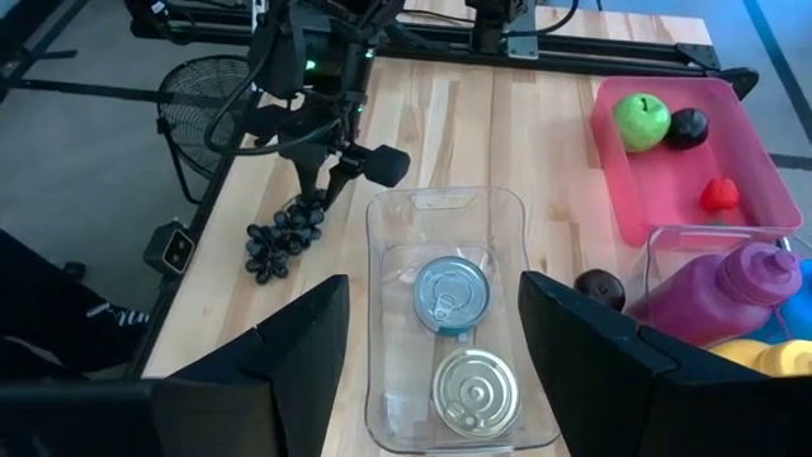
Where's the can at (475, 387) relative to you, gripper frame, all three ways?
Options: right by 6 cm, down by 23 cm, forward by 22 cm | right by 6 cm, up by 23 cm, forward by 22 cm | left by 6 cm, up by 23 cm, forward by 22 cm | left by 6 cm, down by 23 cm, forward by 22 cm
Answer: right by 6 cm, down by 23 cm, forward by 22 cm
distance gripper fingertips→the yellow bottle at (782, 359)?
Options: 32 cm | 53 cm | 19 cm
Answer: 32 cm
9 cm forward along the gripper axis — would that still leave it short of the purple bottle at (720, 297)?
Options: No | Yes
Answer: Yes
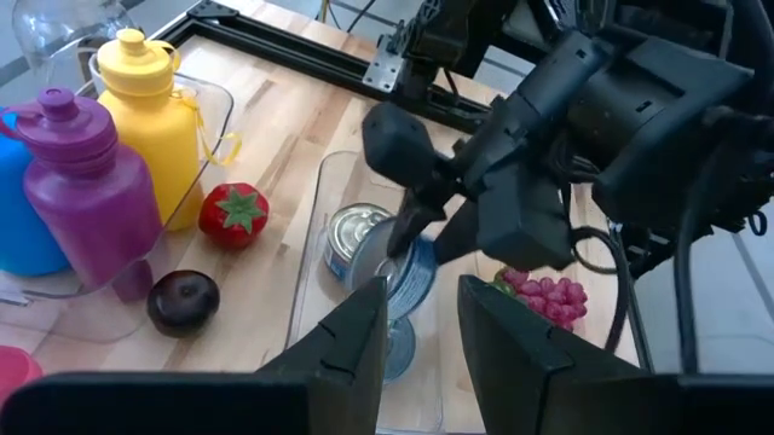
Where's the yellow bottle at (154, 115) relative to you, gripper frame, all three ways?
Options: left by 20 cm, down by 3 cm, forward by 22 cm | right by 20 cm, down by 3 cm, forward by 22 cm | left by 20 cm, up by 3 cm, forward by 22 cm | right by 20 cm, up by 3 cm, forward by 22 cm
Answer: left by 20 cm, up by 3 cm, forward by 22 cm
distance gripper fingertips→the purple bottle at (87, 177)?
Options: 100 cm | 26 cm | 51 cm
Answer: 26 cm
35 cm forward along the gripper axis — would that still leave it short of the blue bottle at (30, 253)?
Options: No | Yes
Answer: No
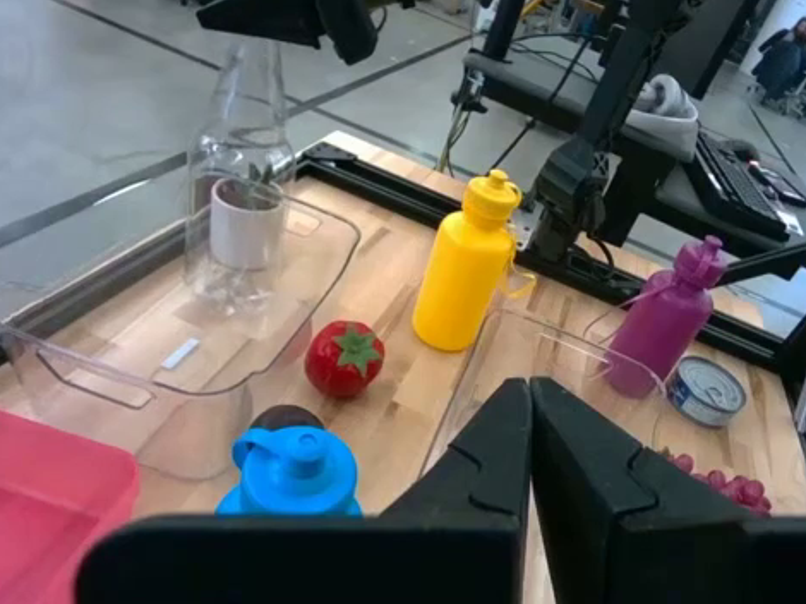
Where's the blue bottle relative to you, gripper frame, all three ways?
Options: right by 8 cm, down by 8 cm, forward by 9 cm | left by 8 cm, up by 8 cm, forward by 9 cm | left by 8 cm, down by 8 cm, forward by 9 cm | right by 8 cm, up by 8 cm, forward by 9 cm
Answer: left by 8 cm, down by 8 cm, forward by 9 cm
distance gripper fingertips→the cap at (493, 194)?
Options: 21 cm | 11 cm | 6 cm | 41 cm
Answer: 41 cm
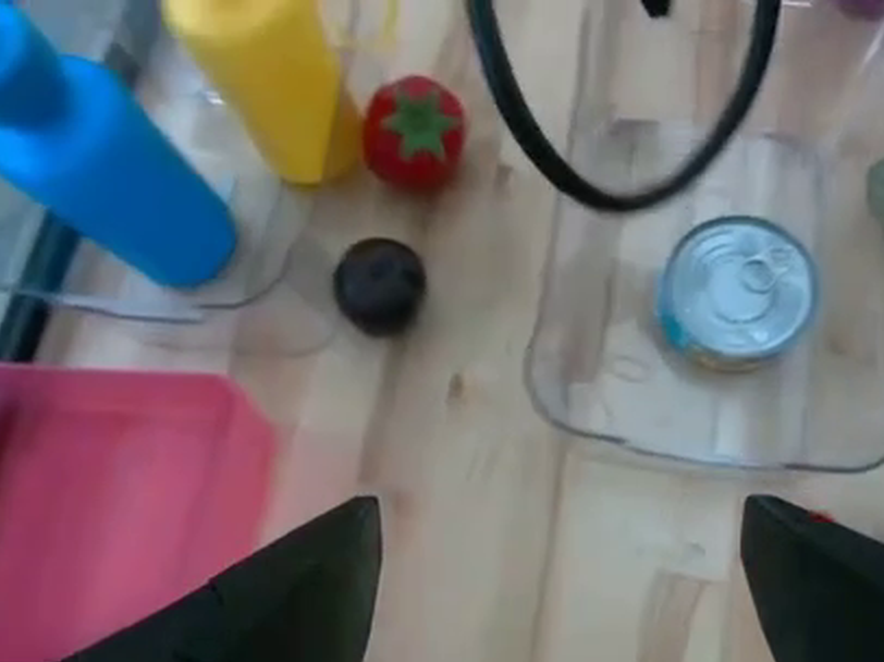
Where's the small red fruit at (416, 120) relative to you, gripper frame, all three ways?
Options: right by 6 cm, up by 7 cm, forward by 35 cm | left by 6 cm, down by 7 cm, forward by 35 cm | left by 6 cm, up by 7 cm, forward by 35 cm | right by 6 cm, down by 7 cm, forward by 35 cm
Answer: left by 6 cm, up by 7 cm, forward by 35 cm
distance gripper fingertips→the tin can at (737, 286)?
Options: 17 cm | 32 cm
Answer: 32 cm
